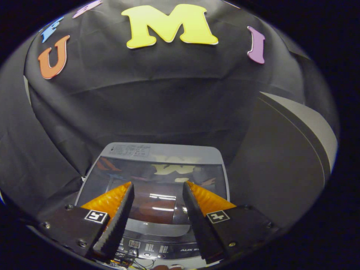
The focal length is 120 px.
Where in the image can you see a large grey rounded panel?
(311, 127)

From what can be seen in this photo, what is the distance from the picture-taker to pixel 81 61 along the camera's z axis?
0.305 m

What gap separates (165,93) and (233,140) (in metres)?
0.498

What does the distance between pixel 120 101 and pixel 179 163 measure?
1.397ft

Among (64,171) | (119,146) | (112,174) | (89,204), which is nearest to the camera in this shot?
(89,204)

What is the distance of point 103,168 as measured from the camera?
285mm

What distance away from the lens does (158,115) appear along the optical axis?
564 mm

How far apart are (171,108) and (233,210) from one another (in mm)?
518

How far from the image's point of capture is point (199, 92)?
49.1cm

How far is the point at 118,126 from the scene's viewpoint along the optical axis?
60.5 centimetres

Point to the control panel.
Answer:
(157,247)

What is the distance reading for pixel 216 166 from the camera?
0.984 ft

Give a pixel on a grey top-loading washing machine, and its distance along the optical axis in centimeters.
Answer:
(157, 150), 32.7 centimeters

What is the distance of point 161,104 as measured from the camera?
523 millimetres

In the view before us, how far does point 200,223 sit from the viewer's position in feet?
0.218

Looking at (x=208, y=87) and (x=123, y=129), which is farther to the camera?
(x=123, y=129)

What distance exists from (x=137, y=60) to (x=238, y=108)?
516mm

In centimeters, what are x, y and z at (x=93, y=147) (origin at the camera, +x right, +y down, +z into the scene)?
(-63.6, 10.5, 73.2)

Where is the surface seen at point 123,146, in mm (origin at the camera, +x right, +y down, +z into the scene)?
(-170, 39, 338)

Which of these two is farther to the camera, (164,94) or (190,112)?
(190,112)
